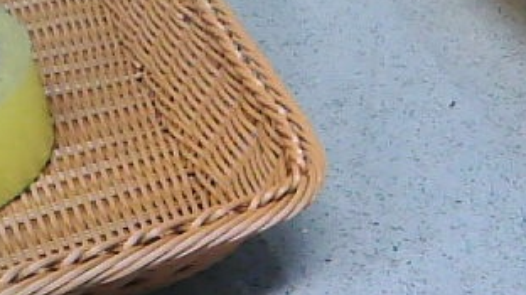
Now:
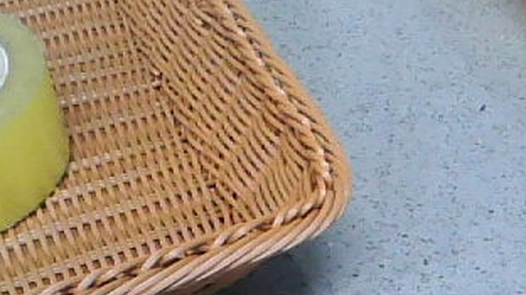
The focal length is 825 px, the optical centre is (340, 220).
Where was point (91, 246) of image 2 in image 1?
[74, 229]
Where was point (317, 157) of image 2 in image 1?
[292, 145]
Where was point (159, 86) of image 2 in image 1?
[141, 78]
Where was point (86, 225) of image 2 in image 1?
[69, 209]
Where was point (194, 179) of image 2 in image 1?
[174, 167]
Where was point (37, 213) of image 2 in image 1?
[22, 197]
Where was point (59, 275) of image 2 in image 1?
[43, 256]
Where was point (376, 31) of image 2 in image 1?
[352, 28]
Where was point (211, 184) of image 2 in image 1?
[190, 172]
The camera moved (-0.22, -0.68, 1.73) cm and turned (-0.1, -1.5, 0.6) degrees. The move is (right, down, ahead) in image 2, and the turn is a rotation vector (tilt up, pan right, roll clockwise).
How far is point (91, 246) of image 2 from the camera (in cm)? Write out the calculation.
Match in image 1: (74, 229)
Lens distortion: small
Corrected for the turn = (74, 229) rotated by (0.1, 1.5, -0.6) degrees = (98, 230)
Disparity in y = 230 - 246 = -16 px
Pixels from centre = 230 - 220 = 10 px
Depth = (focal length * move down - pixels from centre * move ahead) / disparity = (825 * (-0.68) - 10 * 1.73) / (-16) = (-561 - 17.3) / (-16) = -578.3 / (-16) = 36.1 cm
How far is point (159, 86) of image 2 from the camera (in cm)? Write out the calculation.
Match in image 1: (141, 78)
Lens distortion: small
Corrected for the turn = (141, 78) rotated by (0.1, 1.5, -0.6) degrees = (162, 79)
Disparity in y = 79 - 86 = -7 px, too small to triangulate
Estimated depth ≈ 42.8 cm
